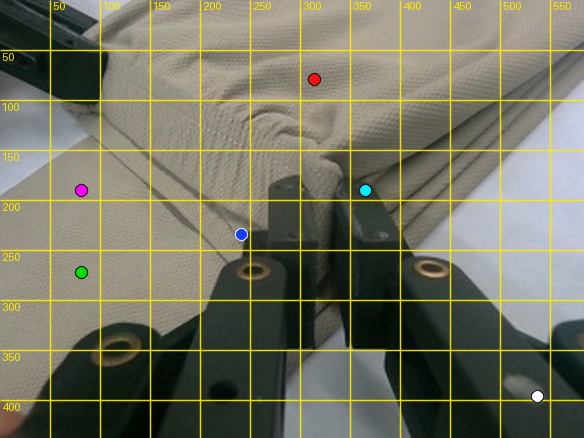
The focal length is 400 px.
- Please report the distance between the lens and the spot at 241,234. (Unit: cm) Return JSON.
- {"result_cm": 11.5}
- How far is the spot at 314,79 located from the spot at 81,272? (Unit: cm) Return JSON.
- {"result_cm": 9.7}
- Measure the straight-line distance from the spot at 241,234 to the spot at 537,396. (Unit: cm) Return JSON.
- {"result_cm": 8.3}
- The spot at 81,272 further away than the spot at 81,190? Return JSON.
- {"result": false}
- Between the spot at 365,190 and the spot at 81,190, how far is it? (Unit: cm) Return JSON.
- {"result_cm": 11.0}
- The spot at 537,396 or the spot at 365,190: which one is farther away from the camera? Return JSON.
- {"result": "spot at 365,190"}
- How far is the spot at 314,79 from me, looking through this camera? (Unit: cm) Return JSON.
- {"result_cm": 13.1}
